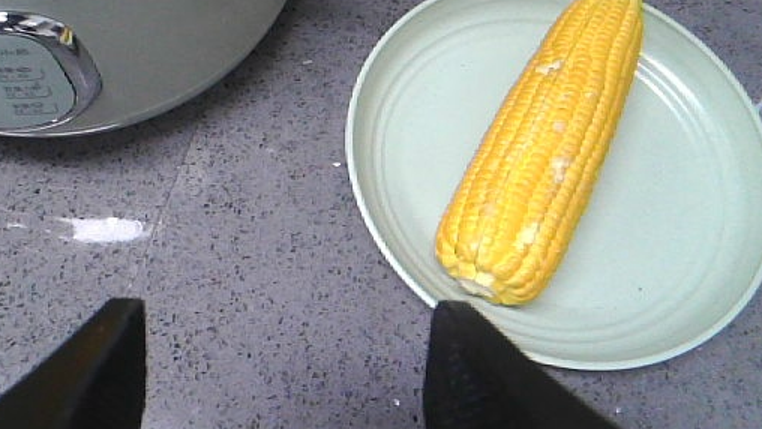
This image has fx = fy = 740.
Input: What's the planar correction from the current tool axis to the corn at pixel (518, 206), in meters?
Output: 0.095 metres to the right, 0.055 metres down
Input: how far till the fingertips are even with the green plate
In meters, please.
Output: 0.202 metres
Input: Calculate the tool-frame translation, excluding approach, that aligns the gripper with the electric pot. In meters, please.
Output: 0.088 metres to the left, 0.023 metres up
